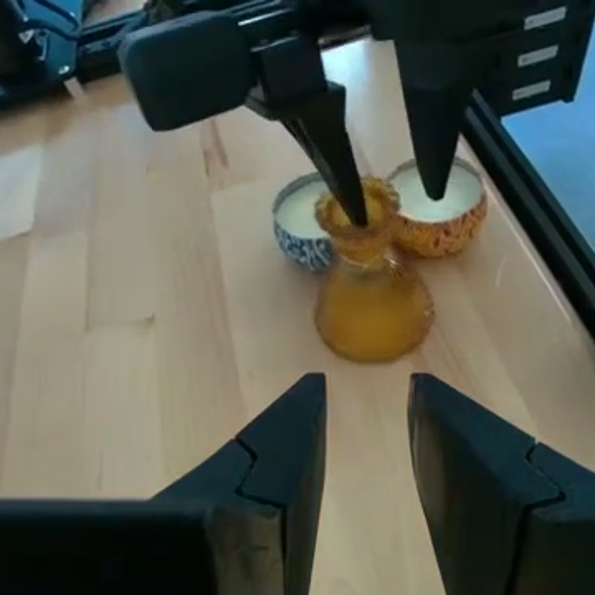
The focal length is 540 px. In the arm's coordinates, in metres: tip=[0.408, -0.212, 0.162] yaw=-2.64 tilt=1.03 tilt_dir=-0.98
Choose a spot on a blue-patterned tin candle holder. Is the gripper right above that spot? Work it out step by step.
Blue-patterned tin candle holder: pixel (301, 237)
Spot straight below the gripper: (394, 572)
Gap right in the picture: about -0.036 m
Gap up in the picture: about 0.167 m
Picture right, in the arm's axes = (cos(yaw), sin(yaw)) = (cos(-2.64), sin(-2.64)) = (-0.877, -0.481)
Picture up, in the arm's axes = (-sin(yaw), cos(yaw)) = (0.481, -0.877)
Move = gap right * picture right + gap up * picture up = -0.036 * (-0.877, -0.481) + 0.167 * (0.481, -0.877) = (0.112, -0.129) m
New position = tip + move = (0.408, -0.212) + (0.112, -0.129) = (0.520, -0.341) m
Distance to move = sqrt(0.112^2 + (-0.129)^2) = 0.171 m
Lined up (within 0.02 m)? 0.171 >= 0.02, so no
